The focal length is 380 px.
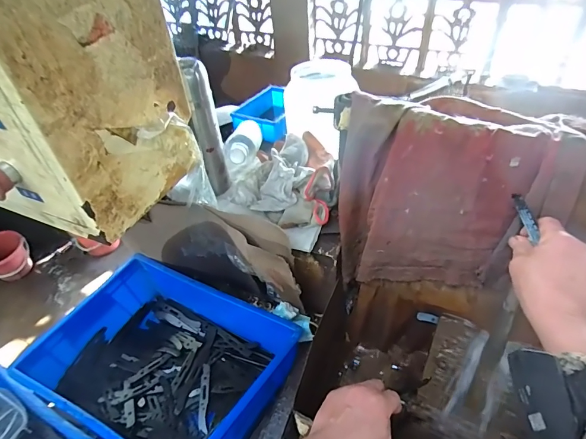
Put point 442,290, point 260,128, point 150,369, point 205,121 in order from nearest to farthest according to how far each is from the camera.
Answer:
point 442,290 < point 205,121 < point 150,369 < point 260,128

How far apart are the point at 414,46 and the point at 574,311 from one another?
2.326 metres

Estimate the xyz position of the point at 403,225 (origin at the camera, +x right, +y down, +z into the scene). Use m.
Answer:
(0.149, 0.009, 0.506)

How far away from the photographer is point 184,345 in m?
0.760

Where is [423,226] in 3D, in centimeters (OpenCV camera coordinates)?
(17.0, 1.0, 49.2)

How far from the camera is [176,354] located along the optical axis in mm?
763

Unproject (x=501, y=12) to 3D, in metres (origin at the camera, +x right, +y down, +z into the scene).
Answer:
(1.082, -1.069, 1.993)

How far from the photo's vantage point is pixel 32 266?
6.027 ft

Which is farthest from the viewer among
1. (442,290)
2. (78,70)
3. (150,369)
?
(150,369)

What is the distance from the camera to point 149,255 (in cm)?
78.4

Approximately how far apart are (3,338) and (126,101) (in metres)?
1.719

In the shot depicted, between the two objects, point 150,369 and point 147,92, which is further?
point 150,369

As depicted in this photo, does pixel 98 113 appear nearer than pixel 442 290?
Yes

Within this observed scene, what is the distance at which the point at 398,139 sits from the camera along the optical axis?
0.511m

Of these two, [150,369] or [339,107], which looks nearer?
[339,107]

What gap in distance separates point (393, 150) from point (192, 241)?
1.269 ft

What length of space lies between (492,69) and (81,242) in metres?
2.415

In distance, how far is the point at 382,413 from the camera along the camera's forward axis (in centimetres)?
41.3

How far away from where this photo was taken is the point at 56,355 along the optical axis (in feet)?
2.329

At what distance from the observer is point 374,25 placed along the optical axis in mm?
2343

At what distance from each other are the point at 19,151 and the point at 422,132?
47.0 cm

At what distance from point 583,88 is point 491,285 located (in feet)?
6.877

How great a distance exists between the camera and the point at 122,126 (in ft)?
1.437
